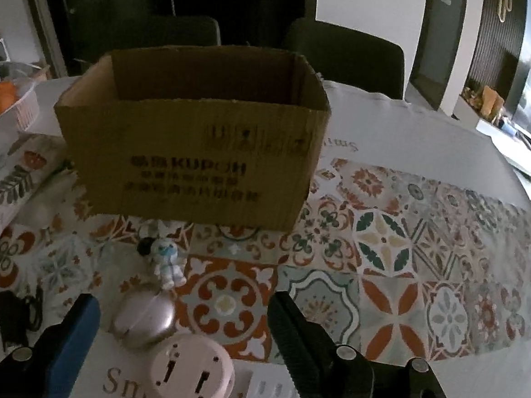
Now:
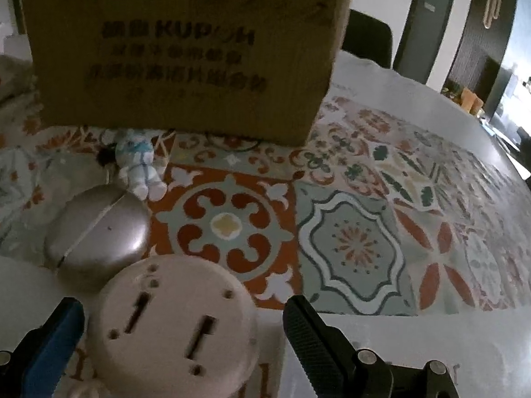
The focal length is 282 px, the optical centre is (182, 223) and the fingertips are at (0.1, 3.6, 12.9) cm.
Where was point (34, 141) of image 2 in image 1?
[87, 228]
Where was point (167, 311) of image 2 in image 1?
[184, 369]
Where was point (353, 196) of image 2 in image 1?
[326, 273]
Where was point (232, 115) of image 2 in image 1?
[235, 214]
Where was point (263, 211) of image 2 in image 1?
[252, 293]
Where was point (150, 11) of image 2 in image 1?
[166, 150]
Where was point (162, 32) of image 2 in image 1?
[177, 165]
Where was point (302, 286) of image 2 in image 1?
[271, 346]
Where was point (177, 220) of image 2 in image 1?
[193, 301]
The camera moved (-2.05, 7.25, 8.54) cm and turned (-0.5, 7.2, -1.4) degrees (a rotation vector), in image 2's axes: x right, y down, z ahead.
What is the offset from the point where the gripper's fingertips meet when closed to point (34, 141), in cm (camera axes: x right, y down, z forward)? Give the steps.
Same point in image 1: (87, 228)
Lens distortion: too large to triangulate
Estimated depth ≈ 22.0 cm
Right of the camera ≈ -13.3 cm
Down from the camera ≈ -7.3 cm
Offset = (right, down, depth) − fingertips = (-13.3, -7.3, 22.0) − (0.1, 3.6, 12.9) = (-13.4, -10.9, 9.1) cm
Between the fingers? no
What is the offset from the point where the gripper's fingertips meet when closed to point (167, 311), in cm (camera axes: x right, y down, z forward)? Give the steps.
Same point in image 1: (184, 369)
Lens distortion: too large to triangulate
Estimated depth ≈ 10.1 cm
Right of the camera ≈ -0.6 cm
Down from the camera ≈ 3.3 cm
Offset = (right, down, depth) − fingertips = (-0.6, 3.3, 10.1) − (0.1, 3.6, 12.9) = (-0.7, -0.3, -2.8) cm
Between the fingers? maybe
